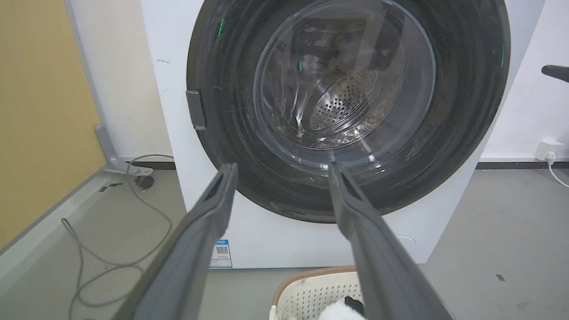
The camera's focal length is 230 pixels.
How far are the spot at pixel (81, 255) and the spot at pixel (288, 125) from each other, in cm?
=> Roughly 75.8 centimetres in a straight line.
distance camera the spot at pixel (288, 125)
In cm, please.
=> Around 46.7 centimetres.
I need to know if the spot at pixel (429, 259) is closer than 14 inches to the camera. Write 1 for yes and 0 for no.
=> 0
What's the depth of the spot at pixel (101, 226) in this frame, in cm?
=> The depth is 78.6 centimetres.
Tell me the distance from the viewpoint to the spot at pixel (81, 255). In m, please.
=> Somewhere near 0.686 metres.
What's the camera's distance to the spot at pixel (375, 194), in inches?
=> 18.1 inches, roughly.
